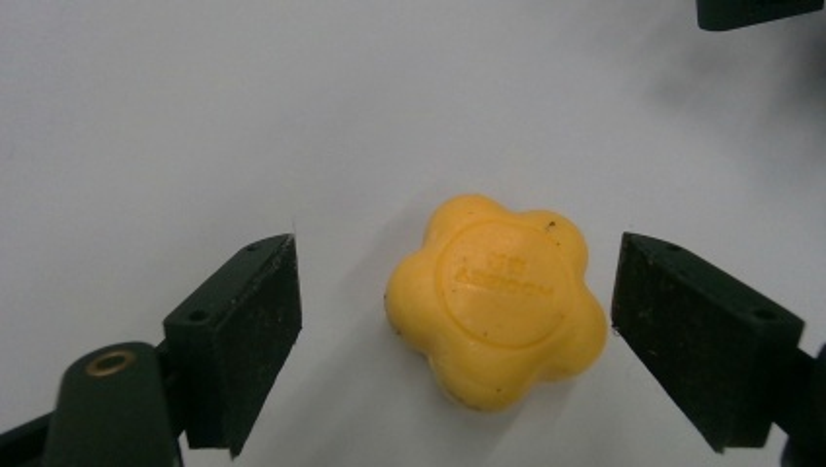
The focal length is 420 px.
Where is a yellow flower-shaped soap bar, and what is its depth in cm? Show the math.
Location: (491, 306)
Endpoints: (449, 200), (533, 382)
Size in pixels = √((533 − 449)² + (382 − 200)²) = 200 px
Physical size ≈ 5.8 cm
Distance = focal length × physical size ÷ size in pixels = 420 × 5.8 ÷ 200 = 12.2 cm
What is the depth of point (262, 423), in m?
0.132
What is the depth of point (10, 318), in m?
0.143
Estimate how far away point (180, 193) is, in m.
0.167
